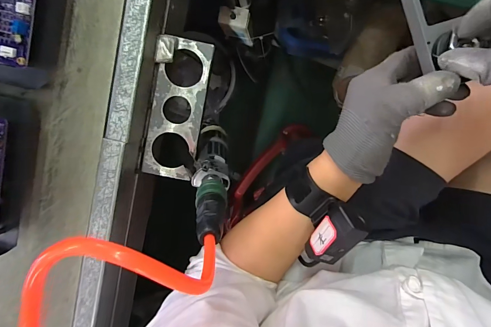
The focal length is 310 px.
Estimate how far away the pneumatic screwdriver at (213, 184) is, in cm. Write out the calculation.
Edge pixels: (208, 125), (216, 242)
True size across the view ≈ 12.6 cm
Apparent size = √((216 − 208)² + (242 − 125)²) = 117 px
Distance = focal length × true size ÷ apparent size = 310 × 12.6 ÷ 117 = 33.4 cm
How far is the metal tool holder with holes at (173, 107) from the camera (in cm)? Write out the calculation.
Edge pixels: (186, 39), (166, 178)
True size across the view ≈ 15.3 cm
Apparent size = √((186 − 166)² + (178 − 39)²) = 140 px
Distance = focal length × true size ÷ apparent size = 310 × 15.3 ÷ 140 = 33.9 cm
